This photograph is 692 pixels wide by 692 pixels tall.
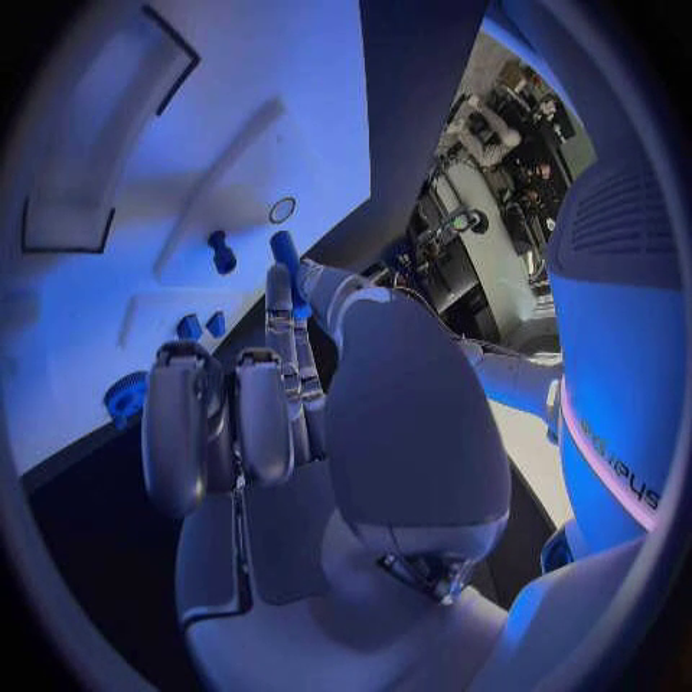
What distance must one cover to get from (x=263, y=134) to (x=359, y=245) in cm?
30.2

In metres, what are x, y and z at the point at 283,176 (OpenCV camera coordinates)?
(-0.037, -0.085, 0.103)

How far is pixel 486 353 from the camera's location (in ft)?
1.318

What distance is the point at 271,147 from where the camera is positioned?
80 millimetres

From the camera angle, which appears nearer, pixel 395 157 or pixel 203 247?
pixel 203 247

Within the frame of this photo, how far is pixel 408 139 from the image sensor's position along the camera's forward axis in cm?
14.6

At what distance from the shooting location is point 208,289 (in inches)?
5.52

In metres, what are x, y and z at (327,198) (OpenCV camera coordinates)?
(-0.013, -0.107, 0.160)

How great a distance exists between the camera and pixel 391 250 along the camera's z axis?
563 mm

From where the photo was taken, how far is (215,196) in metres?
0.080

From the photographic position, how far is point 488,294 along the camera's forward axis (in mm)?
2238

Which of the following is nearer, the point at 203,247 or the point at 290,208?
the point at 203,247

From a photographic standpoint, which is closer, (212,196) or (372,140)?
(212,196)

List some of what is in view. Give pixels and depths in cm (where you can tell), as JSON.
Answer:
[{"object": "blue peg", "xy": [287, 260]}, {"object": "dark stub", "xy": [222, 255], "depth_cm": 10.2}]

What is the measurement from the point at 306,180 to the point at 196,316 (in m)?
0.135

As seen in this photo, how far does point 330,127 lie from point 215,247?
9.4cm

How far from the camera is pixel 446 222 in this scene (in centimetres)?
112.7

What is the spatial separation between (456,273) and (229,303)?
142.0 cm
